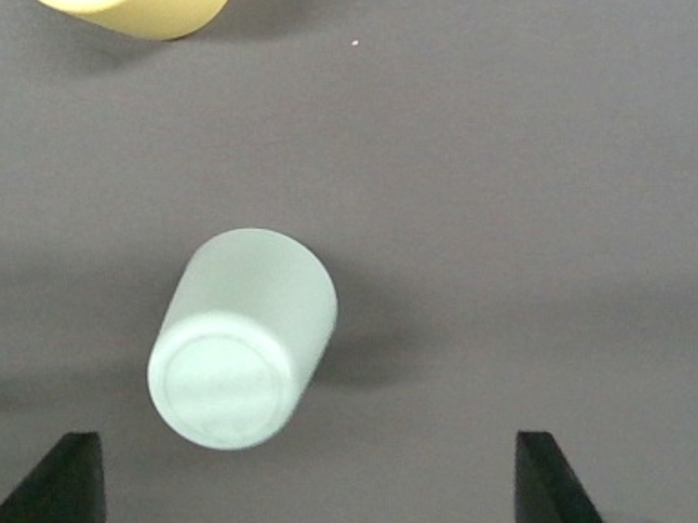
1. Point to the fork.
I can't spot any fork.
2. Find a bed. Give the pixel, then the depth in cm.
I can't see the bed here.
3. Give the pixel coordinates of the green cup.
(242,340)
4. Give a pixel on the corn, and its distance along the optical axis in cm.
I don't see the corn anywhere in the frame.
